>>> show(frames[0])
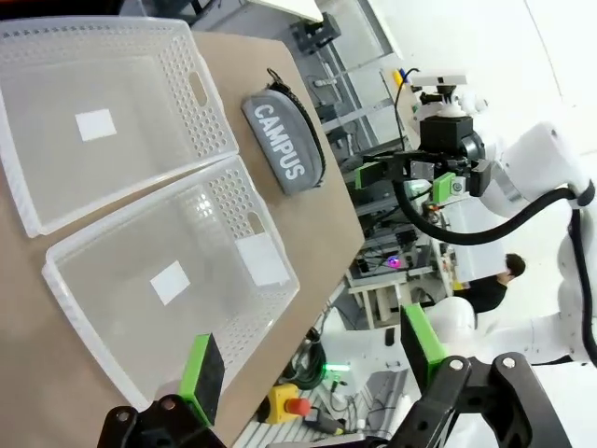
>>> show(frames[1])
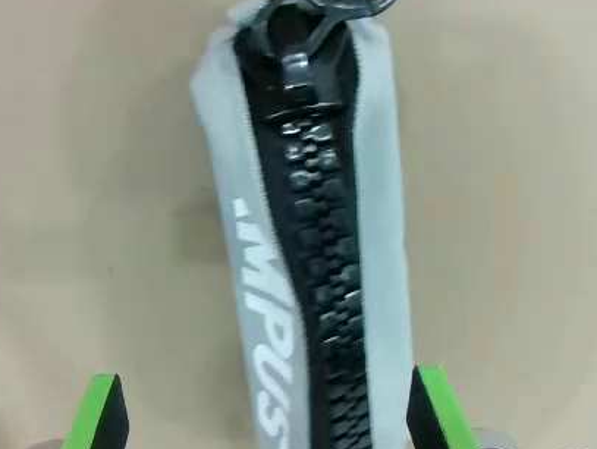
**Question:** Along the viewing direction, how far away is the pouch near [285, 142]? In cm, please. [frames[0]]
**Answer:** 61.6cm

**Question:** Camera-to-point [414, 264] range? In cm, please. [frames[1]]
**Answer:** 24.5cm

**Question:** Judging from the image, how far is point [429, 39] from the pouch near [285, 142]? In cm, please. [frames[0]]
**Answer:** 333.4cm

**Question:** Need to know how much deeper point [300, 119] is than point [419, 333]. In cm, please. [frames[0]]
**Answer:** 47.8cm

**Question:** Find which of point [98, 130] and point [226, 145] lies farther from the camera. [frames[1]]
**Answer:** point [98, 130]

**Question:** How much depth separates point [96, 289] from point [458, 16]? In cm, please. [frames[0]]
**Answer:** 239.8cm

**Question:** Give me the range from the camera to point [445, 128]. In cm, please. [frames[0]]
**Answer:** 38.0cm

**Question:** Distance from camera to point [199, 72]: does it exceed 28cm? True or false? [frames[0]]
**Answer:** true

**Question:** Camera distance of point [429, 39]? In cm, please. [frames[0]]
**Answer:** 296.6cm

